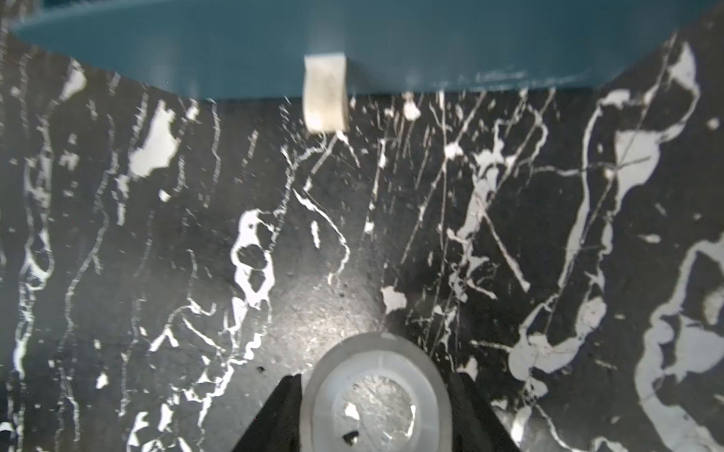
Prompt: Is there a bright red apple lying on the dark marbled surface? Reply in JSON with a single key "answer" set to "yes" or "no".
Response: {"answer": "no"}

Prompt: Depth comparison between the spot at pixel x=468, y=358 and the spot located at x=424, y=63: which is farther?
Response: The spot at pixel x=468, y=358

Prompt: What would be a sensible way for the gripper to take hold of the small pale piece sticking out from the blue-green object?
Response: Close the fingers gently on both of its sides and keep clear of the blue-green surface behind it.

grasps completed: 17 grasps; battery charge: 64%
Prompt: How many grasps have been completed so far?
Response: 17 grasps have been completed so far.

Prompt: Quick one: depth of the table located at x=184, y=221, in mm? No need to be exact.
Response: ~167 mm

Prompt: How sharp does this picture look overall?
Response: Slightly blurry and soft

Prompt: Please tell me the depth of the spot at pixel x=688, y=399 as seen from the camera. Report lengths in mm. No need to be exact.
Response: ~102 mm

